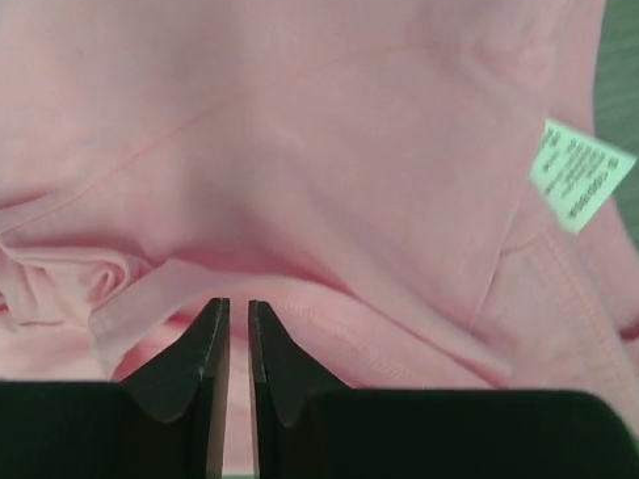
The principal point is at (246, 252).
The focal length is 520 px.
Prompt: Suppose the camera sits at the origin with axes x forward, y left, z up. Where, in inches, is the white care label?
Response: 6.7, -4.5, 1.1

